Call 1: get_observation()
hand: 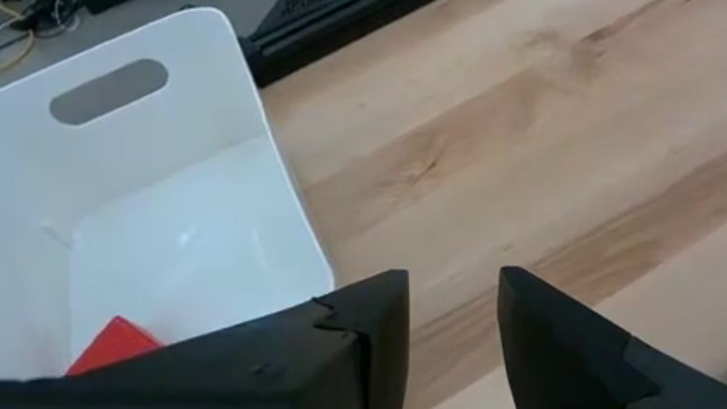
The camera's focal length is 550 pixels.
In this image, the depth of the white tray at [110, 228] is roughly 30.3 cm.
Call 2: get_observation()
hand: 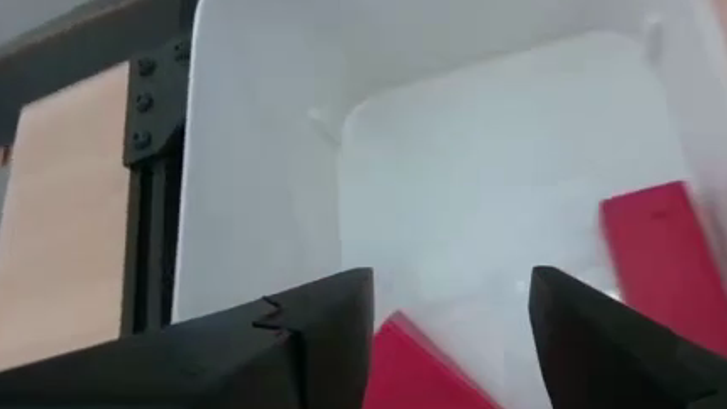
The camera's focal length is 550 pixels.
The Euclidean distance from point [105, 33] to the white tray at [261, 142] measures 190.8 cm.
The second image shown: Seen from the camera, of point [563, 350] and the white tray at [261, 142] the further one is the white tray at [261, 142].
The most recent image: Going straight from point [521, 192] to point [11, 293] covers 24.9 cm.
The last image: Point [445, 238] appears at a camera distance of 19.6 cm.
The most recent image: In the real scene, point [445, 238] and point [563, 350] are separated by 11.1 cm, point to point.
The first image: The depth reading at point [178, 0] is 225.8 cm.
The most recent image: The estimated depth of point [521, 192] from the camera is 19.1 cm.
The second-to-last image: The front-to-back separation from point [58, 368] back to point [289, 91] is 9.4 cm.
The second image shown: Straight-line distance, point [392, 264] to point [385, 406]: 5.2 cm.
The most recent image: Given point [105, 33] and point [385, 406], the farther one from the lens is point [105, 33].
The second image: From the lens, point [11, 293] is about 27.9 cm away.
